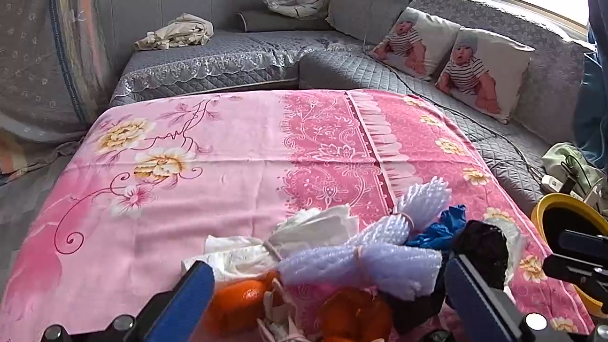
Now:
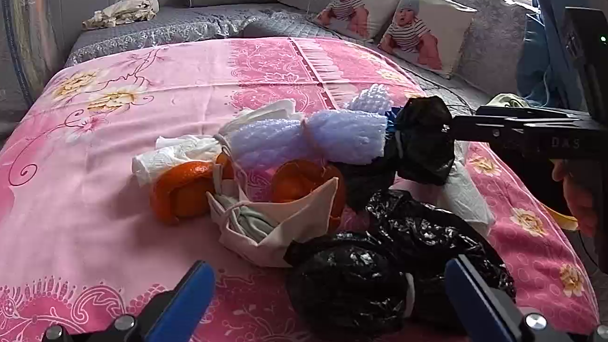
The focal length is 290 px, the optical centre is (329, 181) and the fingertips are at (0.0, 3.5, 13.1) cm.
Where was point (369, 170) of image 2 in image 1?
[418, 299]
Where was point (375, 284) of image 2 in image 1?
out of view
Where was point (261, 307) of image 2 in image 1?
out of view
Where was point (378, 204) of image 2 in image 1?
out of view
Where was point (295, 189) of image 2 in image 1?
[344, 319]
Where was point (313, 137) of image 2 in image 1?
[366, 271]
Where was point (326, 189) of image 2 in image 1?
out of view
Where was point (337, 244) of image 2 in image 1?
out of view
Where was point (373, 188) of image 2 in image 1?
[420, 308]
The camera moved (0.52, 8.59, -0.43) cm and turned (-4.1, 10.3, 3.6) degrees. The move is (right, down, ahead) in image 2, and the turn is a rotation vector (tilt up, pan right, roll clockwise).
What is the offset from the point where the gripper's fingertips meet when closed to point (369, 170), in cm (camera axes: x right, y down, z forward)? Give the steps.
Match in image 1: (418, 299)
Lens distortion: too large to triangulate
Depth ~ 22.7 cm
Right of the camera = (x - centre x) * depth / focal length = (369 - 329) * 22.7 / 290 = 3.1 cm
Down from the camera = (y - centre y) * depth / focal length = (170 - 181) * 22.7 / 290 = -0.9 cm
From the fingertips = (right, down, depth) - fingertips = (3.1, -0.9, 22.7) - (0.0, 3.5, 13.1) = (3.1, -4.4, 9.6) cm
Between the fingers? no
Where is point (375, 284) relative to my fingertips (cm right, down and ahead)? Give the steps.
Match in image 1: out of view, so can't triangulate
Depth ~ 13.7 cm
Right of the camera ~ 2.3 cm
Down from the camera ~ 5.2 cm
From the fingertips = (right, down, depth) - fingertips = (2.3, 5.2, 13.7) - (0.0, 3.5, 13.1) = (2.3, 1.7, 0.6) cm
Between the fingers? maybe
